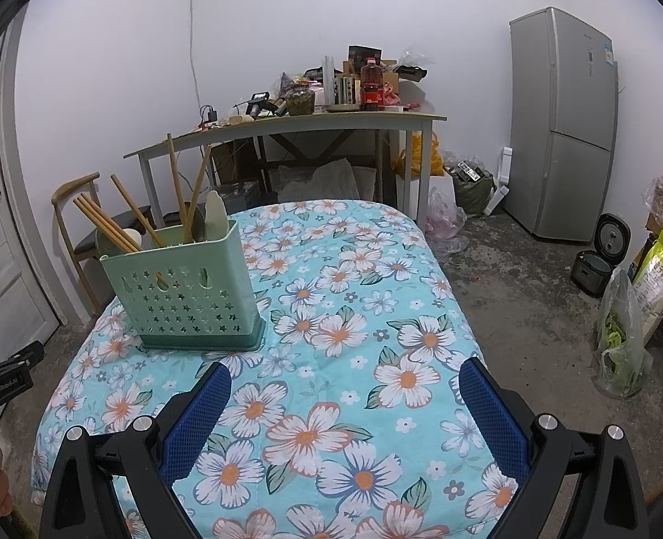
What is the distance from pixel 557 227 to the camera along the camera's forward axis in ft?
4.780

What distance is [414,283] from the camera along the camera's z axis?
38.8 centimetres

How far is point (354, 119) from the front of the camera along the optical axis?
76.1 centimetres

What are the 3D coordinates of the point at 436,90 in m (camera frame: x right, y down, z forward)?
(0.751, -1.339, 1.688)

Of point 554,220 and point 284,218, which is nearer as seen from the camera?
point 284,218

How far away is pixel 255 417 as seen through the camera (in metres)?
0.237

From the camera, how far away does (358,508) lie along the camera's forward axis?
0.162 m

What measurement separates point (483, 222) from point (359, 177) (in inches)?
39.08

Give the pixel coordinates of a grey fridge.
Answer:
(563, 124)

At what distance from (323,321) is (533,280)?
4.374ft

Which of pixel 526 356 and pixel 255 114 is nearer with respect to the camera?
pixel 526 356

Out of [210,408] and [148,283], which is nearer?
[210,408]

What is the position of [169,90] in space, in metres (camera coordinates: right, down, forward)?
(-1.236, -1.375, 1.570)

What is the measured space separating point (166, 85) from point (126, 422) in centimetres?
227.9

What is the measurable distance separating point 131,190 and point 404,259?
1.753m

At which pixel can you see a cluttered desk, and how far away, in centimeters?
[300,124], 79.4 centimeters

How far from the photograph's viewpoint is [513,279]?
120.5cm

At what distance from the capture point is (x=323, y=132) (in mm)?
1713

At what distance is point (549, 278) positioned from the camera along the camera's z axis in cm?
117.7
